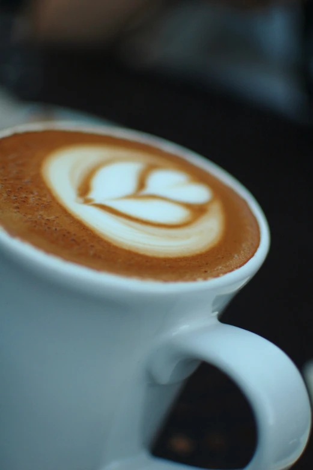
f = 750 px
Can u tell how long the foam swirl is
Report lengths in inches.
~2.0 in
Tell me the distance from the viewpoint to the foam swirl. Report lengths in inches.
~8.0 in
